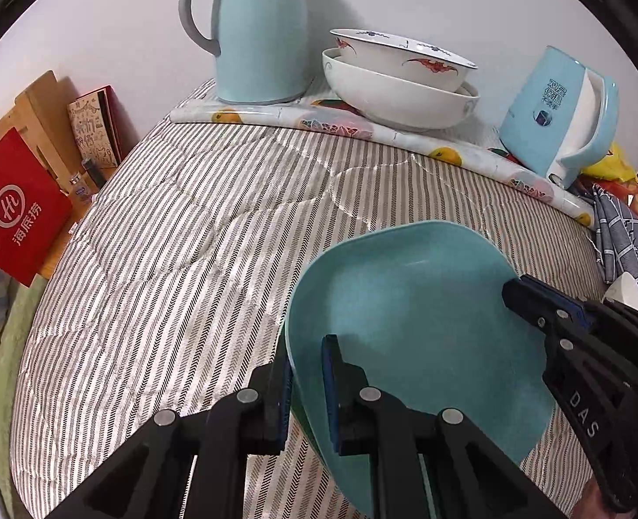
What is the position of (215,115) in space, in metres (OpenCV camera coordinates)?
(-0.118, -0.170, 0.267)

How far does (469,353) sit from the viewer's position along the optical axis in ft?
0.45

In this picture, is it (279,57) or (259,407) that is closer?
(259,407)

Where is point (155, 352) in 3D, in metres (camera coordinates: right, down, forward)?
(-0.109, 0.061, 0.148)

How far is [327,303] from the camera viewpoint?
0.14 meters

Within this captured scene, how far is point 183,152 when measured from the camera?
252 mm

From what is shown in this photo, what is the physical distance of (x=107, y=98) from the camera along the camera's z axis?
38.7 cm

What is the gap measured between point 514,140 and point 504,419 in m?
0.36

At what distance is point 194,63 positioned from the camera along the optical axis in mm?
361

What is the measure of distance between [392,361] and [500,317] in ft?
0.25

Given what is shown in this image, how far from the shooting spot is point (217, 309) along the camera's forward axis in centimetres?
16.8

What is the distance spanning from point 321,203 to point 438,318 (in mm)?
129

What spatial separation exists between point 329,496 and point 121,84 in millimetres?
743

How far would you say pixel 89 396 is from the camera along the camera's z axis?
0.12 m

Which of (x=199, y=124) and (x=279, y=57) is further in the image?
(x=199, y=124)

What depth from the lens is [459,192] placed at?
0.803 feet

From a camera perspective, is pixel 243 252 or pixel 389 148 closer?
pixel 243 252

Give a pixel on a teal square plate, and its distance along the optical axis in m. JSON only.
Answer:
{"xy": [420, 335], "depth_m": 0.146}
